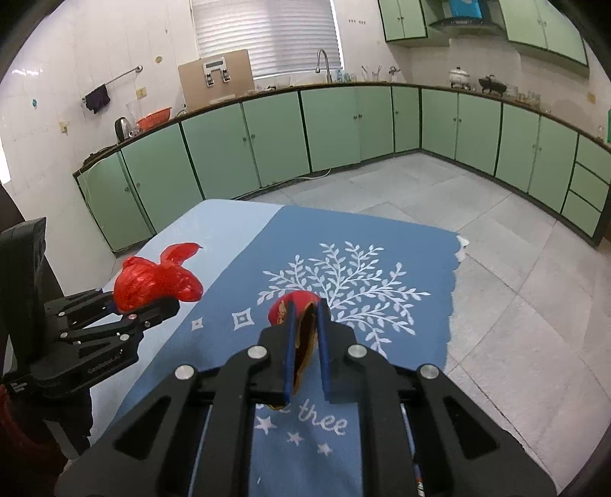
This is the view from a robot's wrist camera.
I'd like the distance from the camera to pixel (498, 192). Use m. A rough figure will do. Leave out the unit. 1.37
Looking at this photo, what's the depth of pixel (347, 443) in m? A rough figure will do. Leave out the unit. 0.14
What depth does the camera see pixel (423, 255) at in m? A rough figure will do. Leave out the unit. 0.30
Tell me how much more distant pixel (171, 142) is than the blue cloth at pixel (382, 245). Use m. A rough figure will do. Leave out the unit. 0.89
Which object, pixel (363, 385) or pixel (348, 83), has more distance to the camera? pixel (348, 83)
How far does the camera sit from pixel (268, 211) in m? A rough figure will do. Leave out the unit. 0.46
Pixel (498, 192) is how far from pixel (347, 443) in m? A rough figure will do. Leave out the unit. 2.05
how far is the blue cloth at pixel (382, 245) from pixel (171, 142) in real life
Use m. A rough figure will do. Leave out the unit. 1.51
